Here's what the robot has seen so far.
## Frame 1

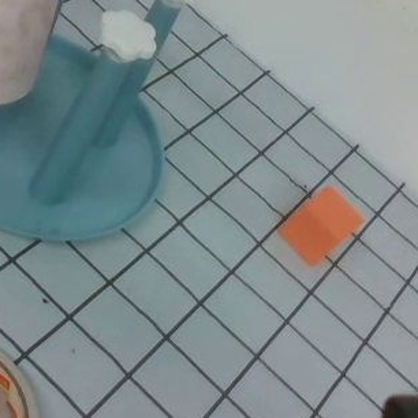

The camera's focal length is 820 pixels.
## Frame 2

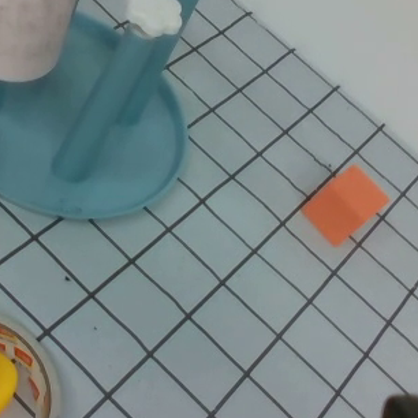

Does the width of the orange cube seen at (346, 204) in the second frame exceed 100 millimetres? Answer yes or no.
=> no
